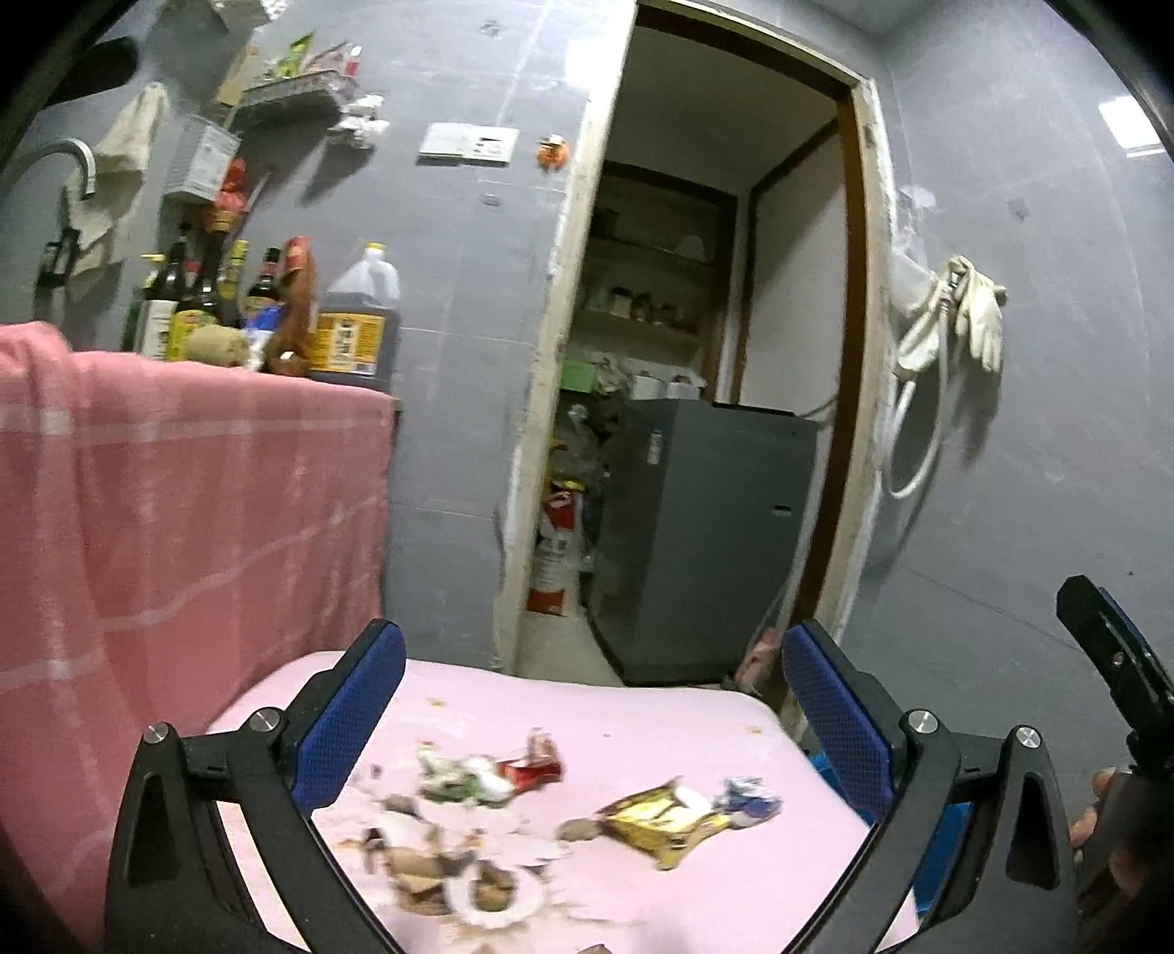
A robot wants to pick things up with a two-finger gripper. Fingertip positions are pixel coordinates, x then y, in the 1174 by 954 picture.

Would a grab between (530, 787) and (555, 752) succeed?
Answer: Yes

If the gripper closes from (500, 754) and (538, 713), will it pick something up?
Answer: No

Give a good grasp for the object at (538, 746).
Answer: [[521, 795], [564, 746]]

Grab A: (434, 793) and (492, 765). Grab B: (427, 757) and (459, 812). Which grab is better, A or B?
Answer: B

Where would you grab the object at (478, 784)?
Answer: [[457, 756], [473, 805]]

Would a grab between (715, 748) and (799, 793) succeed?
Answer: No

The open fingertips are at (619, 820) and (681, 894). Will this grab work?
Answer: No

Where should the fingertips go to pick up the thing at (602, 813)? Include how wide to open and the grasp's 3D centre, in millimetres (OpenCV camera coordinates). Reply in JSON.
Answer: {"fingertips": [[648, 781], [735, 850]], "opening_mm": 84, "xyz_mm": [63, 206, 230]}

